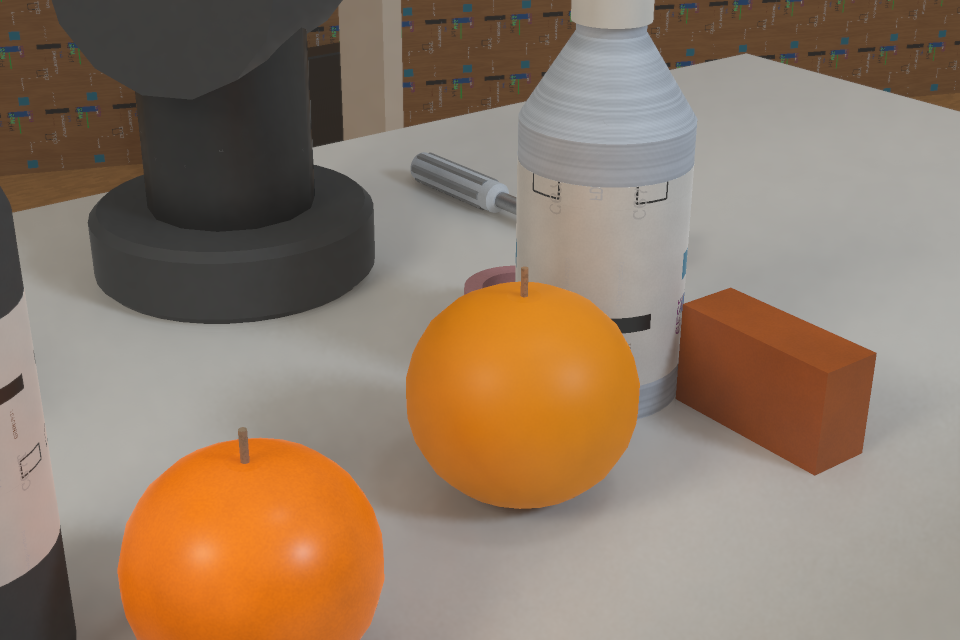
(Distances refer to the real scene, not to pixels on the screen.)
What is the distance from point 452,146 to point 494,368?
1.389 feet

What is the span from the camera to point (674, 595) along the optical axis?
431 millimetres

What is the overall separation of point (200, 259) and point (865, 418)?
28.7 cm

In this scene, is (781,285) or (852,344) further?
(781,285)

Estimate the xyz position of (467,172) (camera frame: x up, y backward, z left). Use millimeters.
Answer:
(81, -744, 7)

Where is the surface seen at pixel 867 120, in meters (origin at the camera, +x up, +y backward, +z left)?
(0.132, -0.894, -0.255)

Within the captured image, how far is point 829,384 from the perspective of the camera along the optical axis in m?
0.481

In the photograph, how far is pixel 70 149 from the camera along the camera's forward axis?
3202mm

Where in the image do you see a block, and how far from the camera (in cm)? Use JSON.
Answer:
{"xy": [775, 379], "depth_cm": 50.0}

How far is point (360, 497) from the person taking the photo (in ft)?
1.256

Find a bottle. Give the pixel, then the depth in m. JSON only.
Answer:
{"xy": [611, 184], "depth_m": 0.488}

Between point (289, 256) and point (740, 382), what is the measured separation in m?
0.210

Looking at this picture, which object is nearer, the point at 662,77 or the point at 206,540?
the point at 206,540

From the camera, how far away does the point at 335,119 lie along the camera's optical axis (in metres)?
3.180

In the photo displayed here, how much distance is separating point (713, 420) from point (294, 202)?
224 mm

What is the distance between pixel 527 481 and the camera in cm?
44.3

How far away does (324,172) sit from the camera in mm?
690

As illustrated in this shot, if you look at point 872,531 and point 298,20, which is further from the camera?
point 298,20

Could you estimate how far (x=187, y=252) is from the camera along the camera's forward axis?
595 mm
